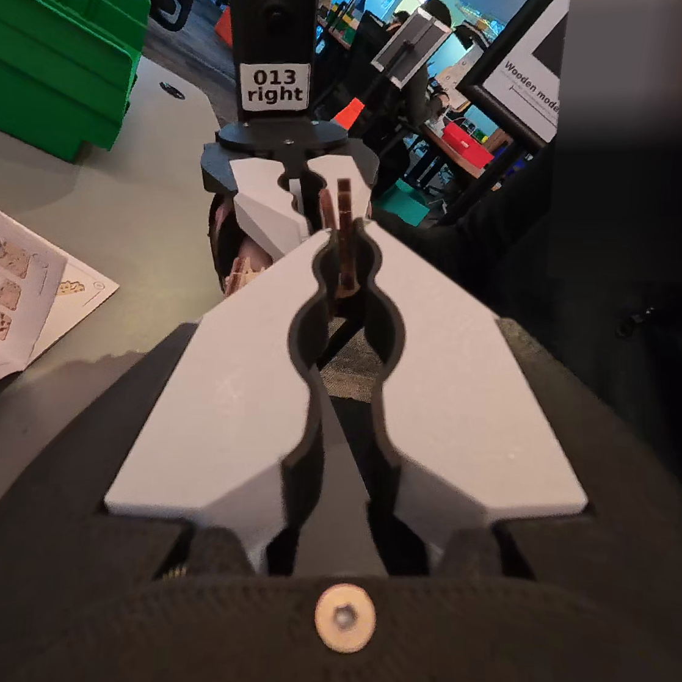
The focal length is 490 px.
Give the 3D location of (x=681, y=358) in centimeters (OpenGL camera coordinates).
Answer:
(19.7, -0.7, -28.3)

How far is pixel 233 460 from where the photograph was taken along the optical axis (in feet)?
0.236

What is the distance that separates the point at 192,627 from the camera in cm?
5.3

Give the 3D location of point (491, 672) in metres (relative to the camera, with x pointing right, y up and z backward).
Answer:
(0.014, -0.030, -0.050)

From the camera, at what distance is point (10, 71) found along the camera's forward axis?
0.309 meters

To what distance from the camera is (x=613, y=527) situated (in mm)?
64

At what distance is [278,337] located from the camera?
0.091 m

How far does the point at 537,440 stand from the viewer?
7.4 cm

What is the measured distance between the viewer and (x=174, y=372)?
85mm

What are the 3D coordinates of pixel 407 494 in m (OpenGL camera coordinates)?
(0.010, -0.021, -0.073)

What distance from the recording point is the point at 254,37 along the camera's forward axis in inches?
9.39

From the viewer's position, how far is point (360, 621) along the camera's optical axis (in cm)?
5.5
